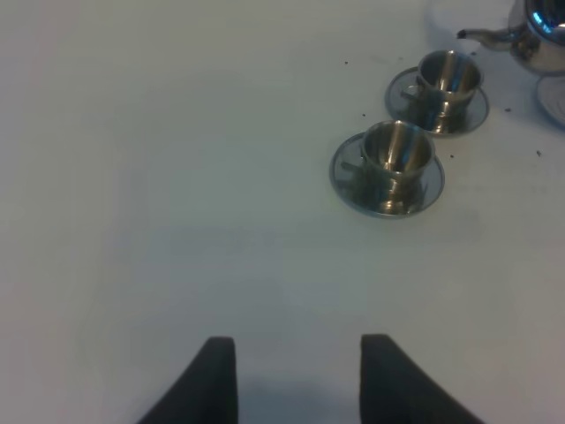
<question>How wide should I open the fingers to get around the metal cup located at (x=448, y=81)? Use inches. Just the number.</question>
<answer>2.1</answer>
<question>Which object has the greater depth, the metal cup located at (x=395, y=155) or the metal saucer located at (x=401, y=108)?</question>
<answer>metal saucer</answer>
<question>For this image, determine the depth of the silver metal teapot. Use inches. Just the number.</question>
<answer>15.9</answer>
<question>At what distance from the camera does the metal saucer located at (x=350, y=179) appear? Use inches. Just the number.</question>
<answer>17.0</answer>
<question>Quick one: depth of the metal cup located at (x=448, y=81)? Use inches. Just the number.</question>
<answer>19.0</answer>
